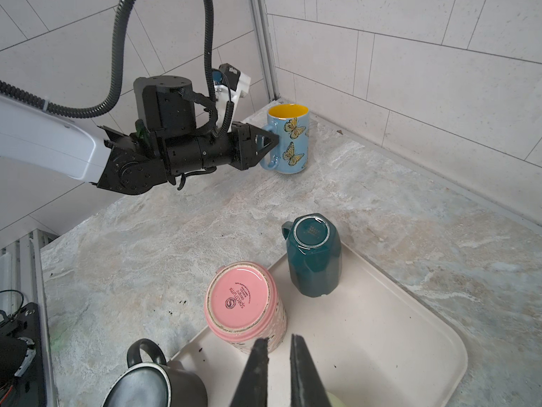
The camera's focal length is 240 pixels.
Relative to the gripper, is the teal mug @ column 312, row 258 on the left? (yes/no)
No
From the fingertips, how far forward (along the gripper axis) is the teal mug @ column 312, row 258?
0.183m
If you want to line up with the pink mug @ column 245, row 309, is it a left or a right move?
Left
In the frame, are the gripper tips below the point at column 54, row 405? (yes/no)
No
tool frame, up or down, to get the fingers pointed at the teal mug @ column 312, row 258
Down
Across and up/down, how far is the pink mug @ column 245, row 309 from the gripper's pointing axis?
Left 0.034m, down 0.120m
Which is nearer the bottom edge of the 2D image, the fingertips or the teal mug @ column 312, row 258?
The fingertips
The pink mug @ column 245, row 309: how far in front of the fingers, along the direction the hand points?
0.132m
